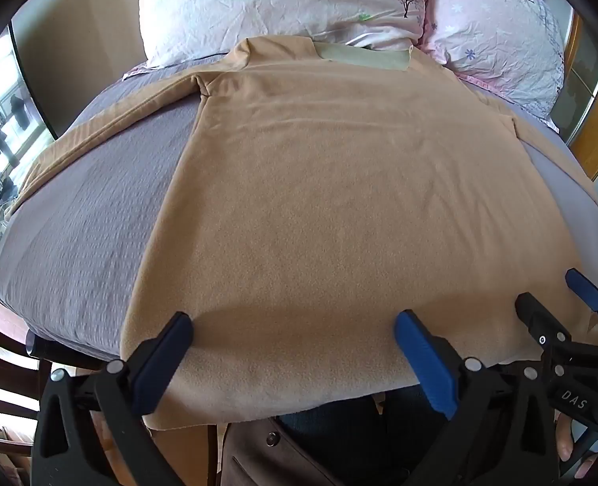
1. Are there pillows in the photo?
Yes, at the top.
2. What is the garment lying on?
A bed with a greyish-purple cover.
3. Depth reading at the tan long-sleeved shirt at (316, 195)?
approximately 14.9 centimeters
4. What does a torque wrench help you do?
It helps you tighten a bolt or nut to a set amount of twisting force.
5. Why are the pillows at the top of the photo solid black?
They aren't black; they are pale with small printed patterns.
